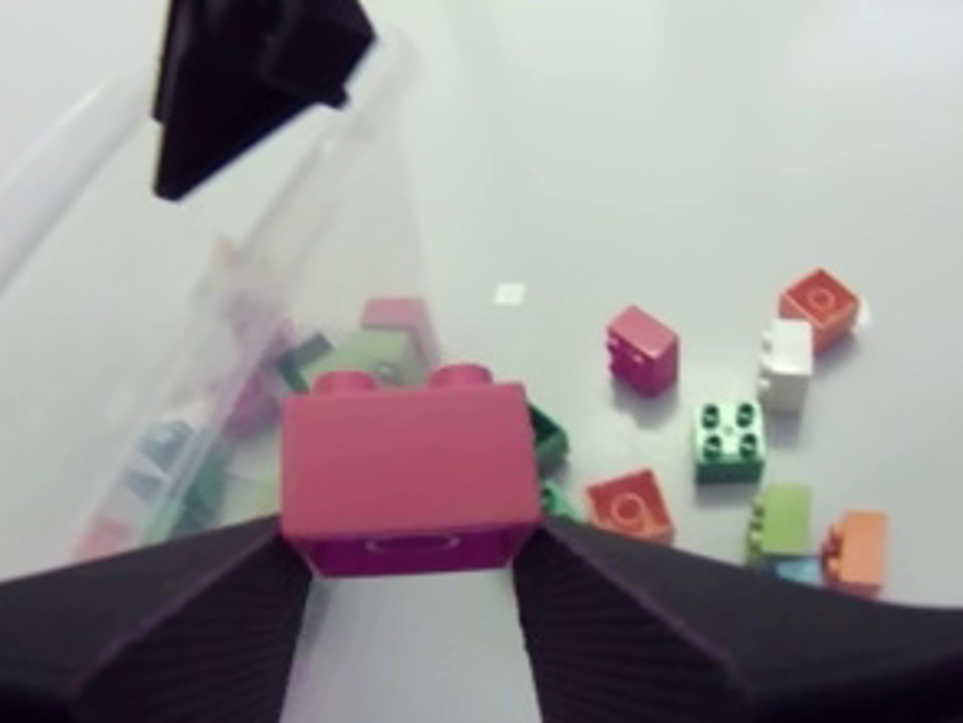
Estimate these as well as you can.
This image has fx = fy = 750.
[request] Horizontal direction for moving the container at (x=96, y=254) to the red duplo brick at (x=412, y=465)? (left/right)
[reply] Right
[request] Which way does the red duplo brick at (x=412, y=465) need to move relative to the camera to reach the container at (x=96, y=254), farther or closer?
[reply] Farther
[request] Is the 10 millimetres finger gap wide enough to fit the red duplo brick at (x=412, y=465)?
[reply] No
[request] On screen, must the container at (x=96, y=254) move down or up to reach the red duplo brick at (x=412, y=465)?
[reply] Down
